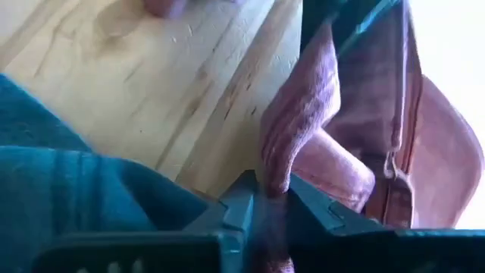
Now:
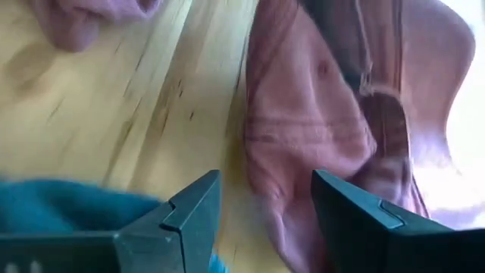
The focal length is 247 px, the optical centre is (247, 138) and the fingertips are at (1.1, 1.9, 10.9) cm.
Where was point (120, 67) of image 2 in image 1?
[199, 44]
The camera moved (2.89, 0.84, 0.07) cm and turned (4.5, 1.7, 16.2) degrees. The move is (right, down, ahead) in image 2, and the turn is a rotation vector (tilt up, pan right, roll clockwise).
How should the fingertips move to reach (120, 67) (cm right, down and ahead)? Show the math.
In image 1: (199, 44)
Lens distortion: small
With the camera's turn undone = (199, 44) rotated by (-4.5, -1.7, -16.2) degrees = (171, 82)
Shift in x = 171 - 120 = 51 px
Pixels from centre = 171 - 247 = -76 px
Depth = (focal length * move right - pixels from centre * move ahead) / shift = (247 * 2.89 - (-76) * 0.07) / 51 = (713.83 - (-5.32)) / 51 = 719.15 / 51 = 14.1 cm
Right of the camera = (x - centre x) * depth / focal length = (120 - 247) * 14.1 / 247 = -7.2 cm
Down from the camera = (y - centre y) * depth / focal length = (67 - 138) * 14.1 / 247 = -4.1 cm
From the fingertips = (right, down, depth) - fingertips = (-7.2, -4.1, 14.1) - (1.1, 1.9, 10.9) = (-8.3, -6.0, 3.2) cm
Between the fingers? no
